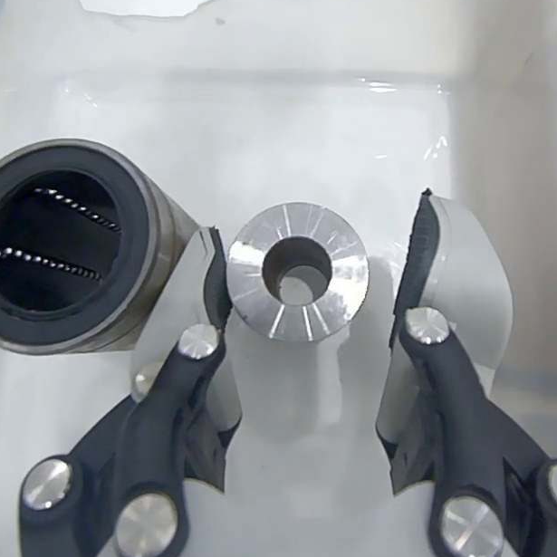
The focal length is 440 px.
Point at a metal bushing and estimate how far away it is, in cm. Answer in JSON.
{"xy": [276, 253], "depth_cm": 12.2}
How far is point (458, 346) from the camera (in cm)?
8.7
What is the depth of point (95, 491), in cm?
6.9
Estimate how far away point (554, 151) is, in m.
0.111
